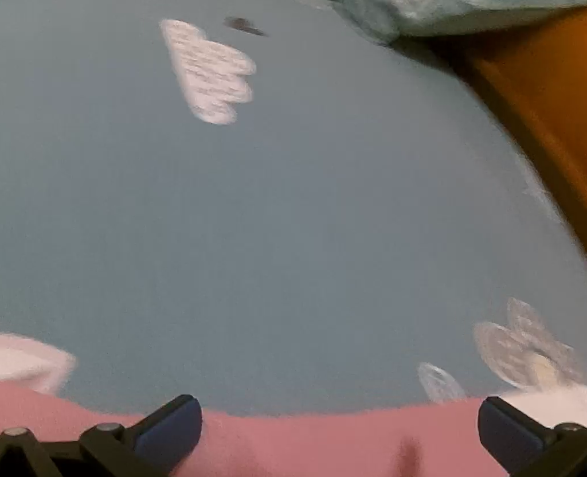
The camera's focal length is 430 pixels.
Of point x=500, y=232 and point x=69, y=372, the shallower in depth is point x=69, y=372.
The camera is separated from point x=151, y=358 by 0.163 m.
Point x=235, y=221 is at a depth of 0.231 m.
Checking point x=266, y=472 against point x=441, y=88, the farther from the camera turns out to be point x=441, y=88.
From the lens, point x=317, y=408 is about 0.185 m away.
